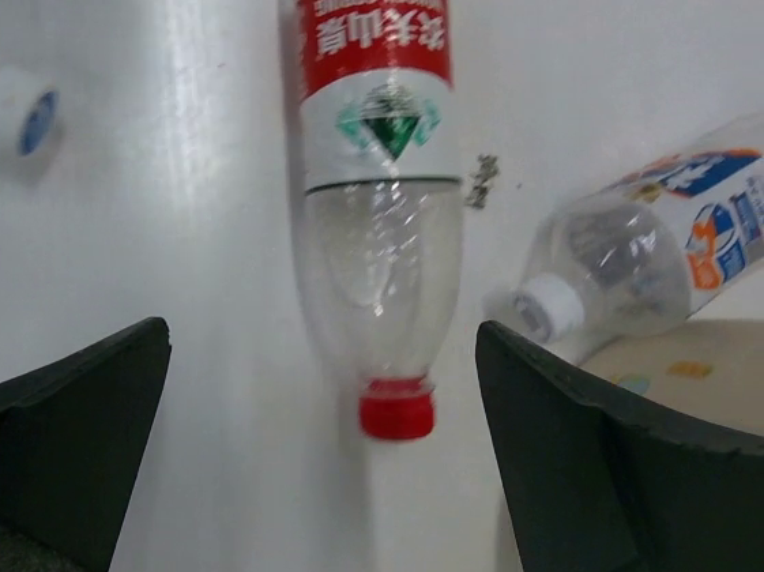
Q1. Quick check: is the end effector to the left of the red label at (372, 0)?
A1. yep

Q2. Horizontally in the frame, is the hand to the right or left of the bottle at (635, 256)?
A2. left

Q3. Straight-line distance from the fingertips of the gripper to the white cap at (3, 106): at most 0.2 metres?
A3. yep

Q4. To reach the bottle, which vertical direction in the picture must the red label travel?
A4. down

